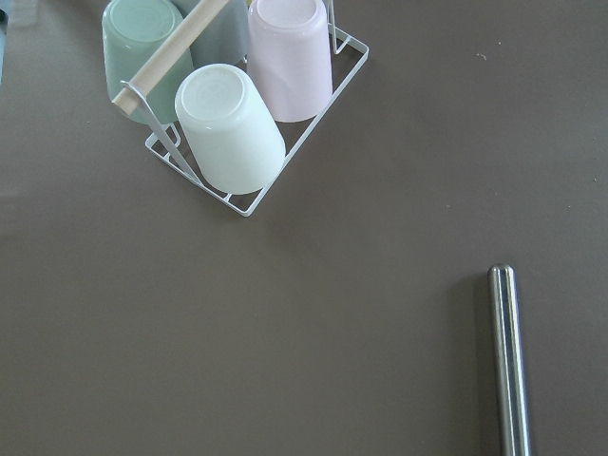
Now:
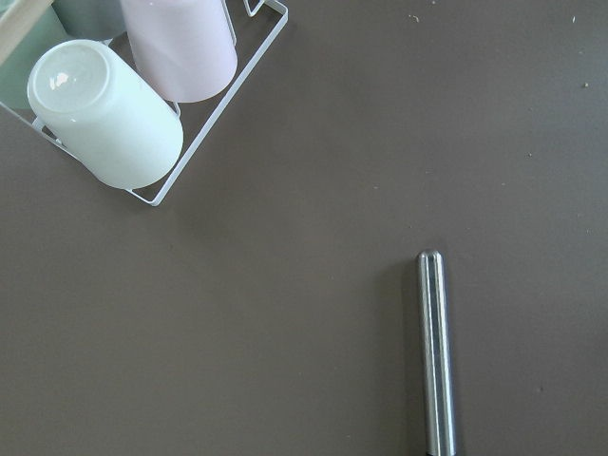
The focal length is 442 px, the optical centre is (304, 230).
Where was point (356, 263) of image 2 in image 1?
[430, 275]
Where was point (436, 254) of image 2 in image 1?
[508, 267]
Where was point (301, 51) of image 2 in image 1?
[379, 84]
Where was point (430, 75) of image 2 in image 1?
[498, 106]
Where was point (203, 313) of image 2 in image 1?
[287, 315]
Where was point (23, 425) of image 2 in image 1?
[120, 409]
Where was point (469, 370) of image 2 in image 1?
[541, 383]
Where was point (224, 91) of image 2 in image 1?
[314, 116]
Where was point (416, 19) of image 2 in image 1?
[484, 57]
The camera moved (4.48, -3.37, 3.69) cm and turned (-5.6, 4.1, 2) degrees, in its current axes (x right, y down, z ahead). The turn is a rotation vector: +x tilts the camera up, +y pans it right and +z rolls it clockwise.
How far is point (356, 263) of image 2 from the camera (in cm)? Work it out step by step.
In image 1: (430, 275)
Lens distortion: small
With the camera's turn undone = (430, 275) rotated by (5.6, -4.1, -2) degrees = (397, 227)
Shift in x = 397 - 356 = 41 px
Pixels from centre = 397 - 304 = 93 px
Depth = (focal length · move right - pixels from centre · move ahead) / shift = (442 · 4.48 - 93 · 3.69) / 41 = (1980.16 - 343.17) / 41 = 1636.99 / 41 = 39.9 cm
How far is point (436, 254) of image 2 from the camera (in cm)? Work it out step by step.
In image 1: (508, 267)
Lens distortion: small
With the camera's turn undone = (508, 267) rotated by (5.6, -4.1, -2) degrees = (471, 217)
Shift in y = 217 - 254 = -37 px
Pixels from centre = 217 - 230 = -13 px
Depth = (focal length · move down - pixels from centre · move ahead) / shift = (442 · (-3.37) - (-13) · 3.69) / (-37) = (-1489.54 - (-47.97)) / (-37) = -1441.57 / (-37) = 39.0 cm
